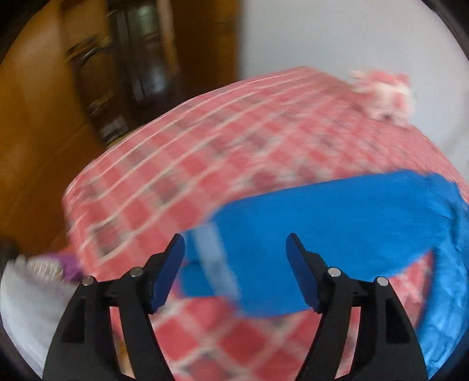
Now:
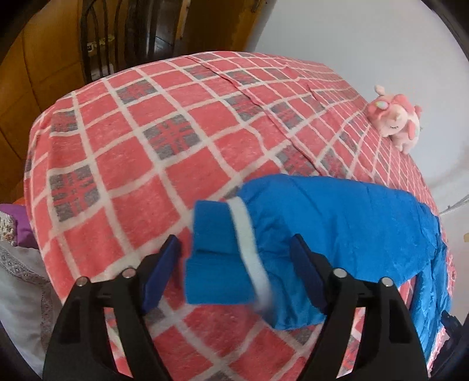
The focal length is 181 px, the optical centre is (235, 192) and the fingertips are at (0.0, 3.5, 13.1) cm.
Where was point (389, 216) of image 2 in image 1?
[377, 204]
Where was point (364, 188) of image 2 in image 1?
[340, 185]
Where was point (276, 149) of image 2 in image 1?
[250, 174]
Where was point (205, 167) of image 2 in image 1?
[194, 203]
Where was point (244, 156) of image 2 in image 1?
[222, 188]
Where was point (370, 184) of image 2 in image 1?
[352, 177]
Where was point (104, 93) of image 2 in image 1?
[117, 160]
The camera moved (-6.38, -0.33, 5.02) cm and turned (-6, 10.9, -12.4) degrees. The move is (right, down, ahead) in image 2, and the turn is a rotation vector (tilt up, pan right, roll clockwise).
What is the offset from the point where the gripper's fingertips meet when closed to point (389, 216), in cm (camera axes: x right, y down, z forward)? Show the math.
Match in image 1: (377, 204)
Lens distortion: too large to triangulate
Depth ≈ 18.5 cm
Right of the camera ≈ 21.7 cm
Down from the camera ≈ 3.4 cm
Offset = (right, down, depth) − fingertips = (21.7, 3.4, 18.5) − (0.0, 3.5, 13.1) = (21.7, -0.1, 5.4) cm
Is that point where the fingertips would close? no
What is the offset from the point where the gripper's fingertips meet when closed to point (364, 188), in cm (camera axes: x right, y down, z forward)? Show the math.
Match in image 1: (340, 185)
Lens distortion: too large to triangulate
Depth ≈ 19.3 cm
Right of the camera ≈ 16.9 cm
Down from the camera ≈ -0.6 cm
Offset = (right, down, depth) − fingertips = (16.9, -0.6, 19.3) − (0.0, 3.5, 13.1) = (16.9, -4.1, 6.2) cm
Is that point where the fingertips would close? no
